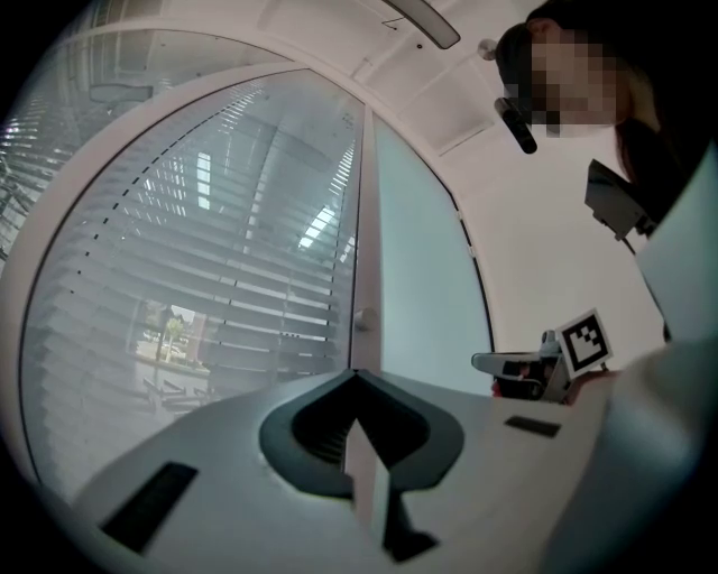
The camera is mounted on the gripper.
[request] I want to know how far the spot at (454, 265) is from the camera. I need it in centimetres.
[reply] 69.1 centimeters
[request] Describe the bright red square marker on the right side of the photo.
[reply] The square marker on the right is black and white, not bright red.
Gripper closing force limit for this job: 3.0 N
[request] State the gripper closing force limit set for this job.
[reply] 3.0 N
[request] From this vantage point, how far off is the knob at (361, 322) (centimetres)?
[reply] 21.3 centimeters
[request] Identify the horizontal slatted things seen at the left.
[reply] window blinds
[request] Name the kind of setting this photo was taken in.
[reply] indoor room with glass panels
